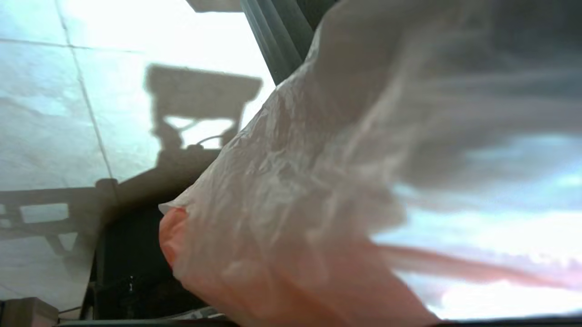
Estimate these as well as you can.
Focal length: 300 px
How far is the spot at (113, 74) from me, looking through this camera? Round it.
~34 cm.

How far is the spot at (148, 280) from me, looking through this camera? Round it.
~42 cm.

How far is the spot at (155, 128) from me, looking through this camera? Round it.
~43 cm.

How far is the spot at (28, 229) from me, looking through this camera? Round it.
~54 cm.

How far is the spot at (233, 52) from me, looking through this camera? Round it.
~37 cm.

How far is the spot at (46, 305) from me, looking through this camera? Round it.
~82 cm.

